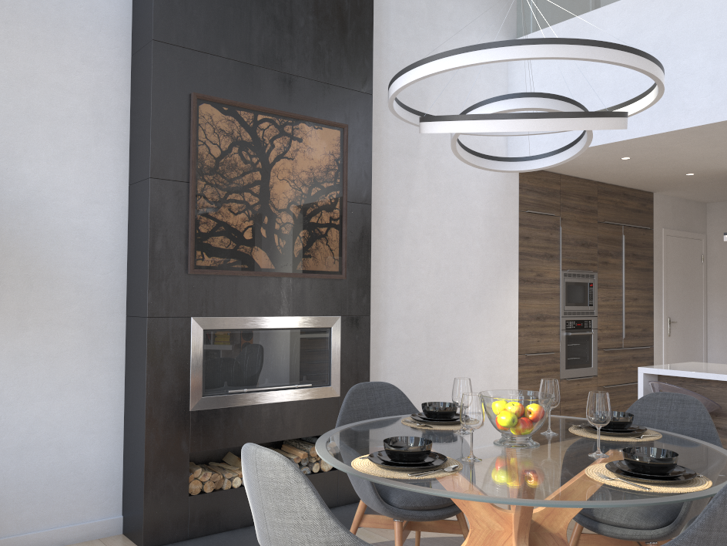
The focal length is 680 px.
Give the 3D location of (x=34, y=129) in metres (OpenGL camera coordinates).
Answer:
(-1.71, 0.74, -3.56)

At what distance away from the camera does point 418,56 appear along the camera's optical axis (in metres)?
5.27

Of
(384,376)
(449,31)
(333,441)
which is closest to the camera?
(333,441)

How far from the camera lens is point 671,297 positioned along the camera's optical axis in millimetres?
7548

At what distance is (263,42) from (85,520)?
2867mm

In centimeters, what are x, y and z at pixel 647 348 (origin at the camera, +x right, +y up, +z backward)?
(300, -80, -721)

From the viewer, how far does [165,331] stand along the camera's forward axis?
11.9ft

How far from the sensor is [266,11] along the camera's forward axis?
13.4ft

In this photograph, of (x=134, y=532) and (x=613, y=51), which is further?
(x=134, y=532)

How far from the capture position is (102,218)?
376 cm

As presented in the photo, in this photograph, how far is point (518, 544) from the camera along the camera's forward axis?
234cm

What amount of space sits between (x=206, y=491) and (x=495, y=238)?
319 centimetres

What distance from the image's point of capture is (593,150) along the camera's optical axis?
17.7 feet

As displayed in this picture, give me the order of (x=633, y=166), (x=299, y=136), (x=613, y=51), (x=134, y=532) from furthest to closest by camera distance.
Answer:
(x=633, y=166)
(x=299, y=136)
(x=134, y=532)
(x=613, y=51)

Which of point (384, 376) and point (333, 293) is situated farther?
point (384, 376)

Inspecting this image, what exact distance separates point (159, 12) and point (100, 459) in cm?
243

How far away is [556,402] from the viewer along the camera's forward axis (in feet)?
8.88

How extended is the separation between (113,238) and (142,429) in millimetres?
1060

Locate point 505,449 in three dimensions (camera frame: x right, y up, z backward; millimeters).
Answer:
(511, -633, -2448)

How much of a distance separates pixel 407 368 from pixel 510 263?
144cm

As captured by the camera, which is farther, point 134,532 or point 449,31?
point 449,31

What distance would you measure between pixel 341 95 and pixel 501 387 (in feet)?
9.29

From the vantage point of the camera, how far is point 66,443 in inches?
142
